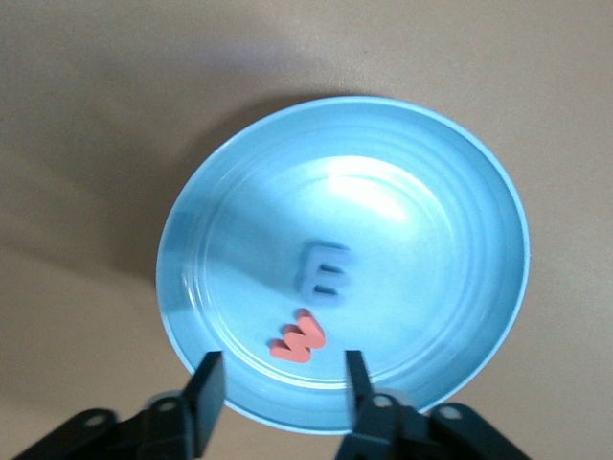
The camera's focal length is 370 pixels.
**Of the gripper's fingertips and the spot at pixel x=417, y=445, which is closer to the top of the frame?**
the gripper's fingertips

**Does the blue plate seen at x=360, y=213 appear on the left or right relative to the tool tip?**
right

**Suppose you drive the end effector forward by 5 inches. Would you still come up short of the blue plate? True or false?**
false

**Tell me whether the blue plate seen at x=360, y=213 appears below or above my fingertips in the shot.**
above

